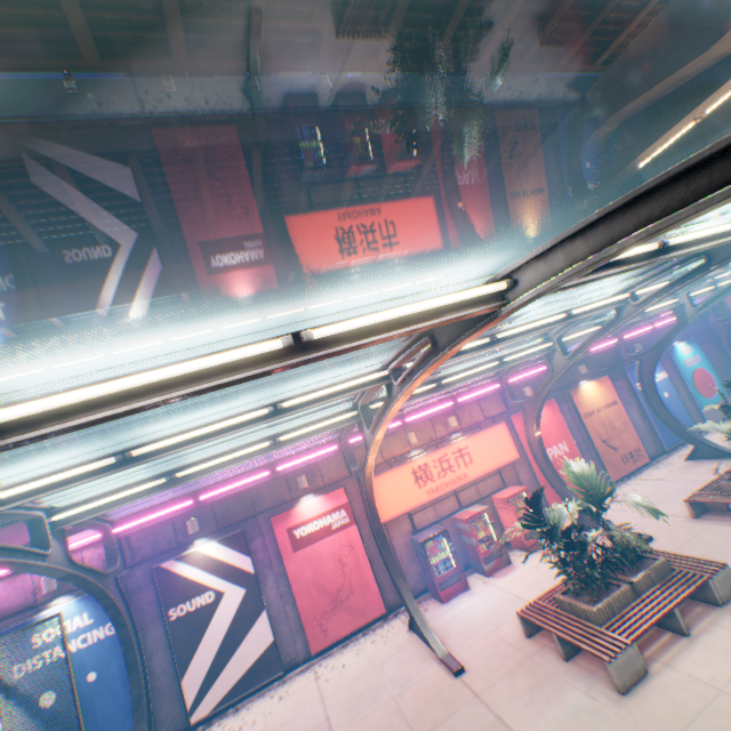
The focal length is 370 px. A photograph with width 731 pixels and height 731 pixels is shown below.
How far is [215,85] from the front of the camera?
11375 mm

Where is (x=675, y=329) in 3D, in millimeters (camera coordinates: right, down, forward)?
(12826, -1488, 15117)

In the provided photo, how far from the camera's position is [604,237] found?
2844mm

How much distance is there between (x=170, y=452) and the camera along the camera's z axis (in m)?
5.84

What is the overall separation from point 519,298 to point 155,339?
1855cm

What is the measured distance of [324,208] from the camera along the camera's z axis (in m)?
15.4

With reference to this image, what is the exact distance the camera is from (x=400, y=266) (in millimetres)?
22188

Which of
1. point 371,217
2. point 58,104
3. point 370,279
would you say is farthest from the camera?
point 370,279

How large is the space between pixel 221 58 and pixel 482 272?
733 inches

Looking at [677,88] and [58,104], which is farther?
[677,88]

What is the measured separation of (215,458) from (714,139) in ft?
90.6

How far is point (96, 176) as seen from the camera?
10.6m

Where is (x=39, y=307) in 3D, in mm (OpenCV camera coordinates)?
(-11152, -1973, 12500)

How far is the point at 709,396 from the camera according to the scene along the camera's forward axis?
762 inches

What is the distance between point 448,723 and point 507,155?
20.2m

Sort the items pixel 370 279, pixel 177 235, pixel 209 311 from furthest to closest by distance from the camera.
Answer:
pixel 370 279, pixel 209 311, pixel 177 235

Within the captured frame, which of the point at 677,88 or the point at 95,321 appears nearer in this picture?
the point at 677,88

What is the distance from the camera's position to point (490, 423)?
611 inches

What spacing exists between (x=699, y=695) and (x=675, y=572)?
9.14 ft

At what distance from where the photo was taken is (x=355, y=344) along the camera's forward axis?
3.28 m

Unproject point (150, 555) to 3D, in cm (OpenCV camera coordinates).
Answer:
(-649, 574, 1102)

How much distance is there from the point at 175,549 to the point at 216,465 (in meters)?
4.86

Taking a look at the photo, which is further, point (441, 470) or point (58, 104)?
point (441, 470)
